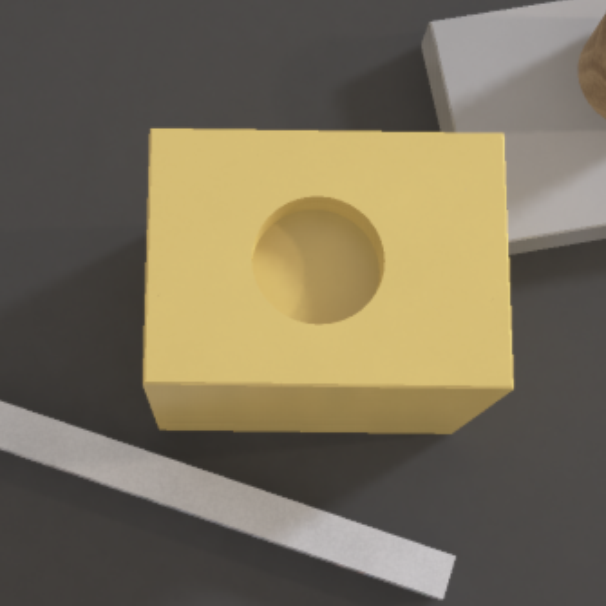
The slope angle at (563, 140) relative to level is 0°.
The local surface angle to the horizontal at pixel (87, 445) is 0°.
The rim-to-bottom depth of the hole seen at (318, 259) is 0.8cm.
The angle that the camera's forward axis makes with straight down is 14°.
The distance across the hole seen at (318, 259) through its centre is 2.6cm.
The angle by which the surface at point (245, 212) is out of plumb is 90°.
